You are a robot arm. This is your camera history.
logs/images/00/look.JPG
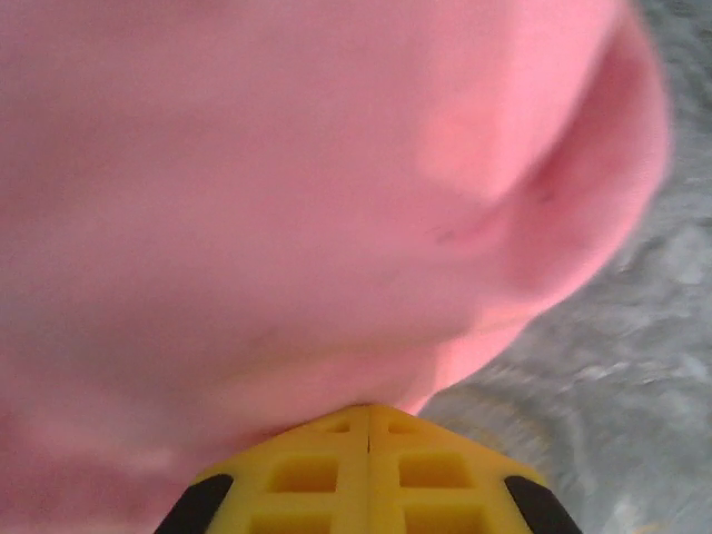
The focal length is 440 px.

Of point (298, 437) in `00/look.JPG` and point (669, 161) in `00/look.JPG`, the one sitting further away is point (669, 161) in `00/look.JPG`.
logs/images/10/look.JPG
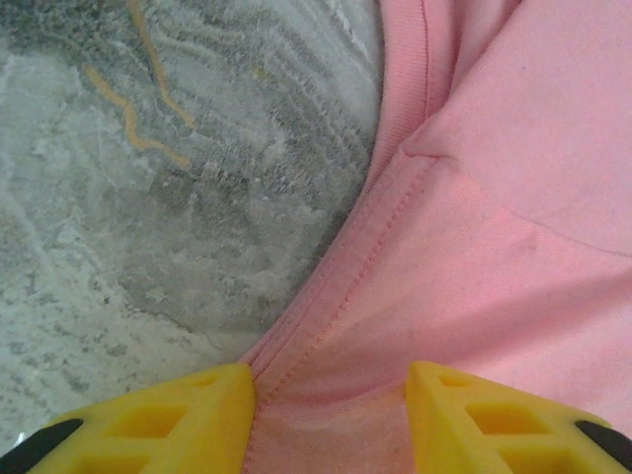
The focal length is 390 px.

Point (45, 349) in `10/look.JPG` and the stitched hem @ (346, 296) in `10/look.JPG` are 68 millimetres apart.
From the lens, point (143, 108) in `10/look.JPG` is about 85 millimetres away.
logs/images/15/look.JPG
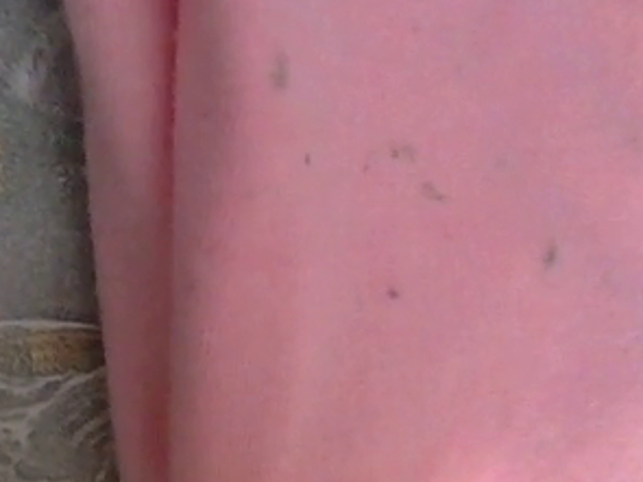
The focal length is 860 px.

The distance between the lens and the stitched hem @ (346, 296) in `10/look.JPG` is 98 millimetres.
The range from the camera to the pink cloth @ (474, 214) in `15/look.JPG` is 103 millimetres.
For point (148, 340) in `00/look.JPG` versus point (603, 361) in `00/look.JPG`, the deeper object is point (603, 361) in `00/look.JPG`.
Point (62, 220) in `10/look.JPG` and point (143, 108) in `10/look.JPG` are 30 millimetres apart.
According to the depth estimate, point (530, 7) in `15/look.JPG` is 110 millimetres from the camera.
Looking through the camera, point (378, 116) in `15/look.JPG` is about 95 millimetres away.
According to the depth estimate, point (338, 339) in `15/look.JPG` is 90 millimetres from the camera.
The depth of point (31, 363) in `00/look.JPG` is 90 millimetres.
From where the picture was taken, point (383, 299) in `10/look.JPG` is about 103 millimetres away.
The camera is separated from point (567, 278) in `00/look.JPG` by 107 millimetres.
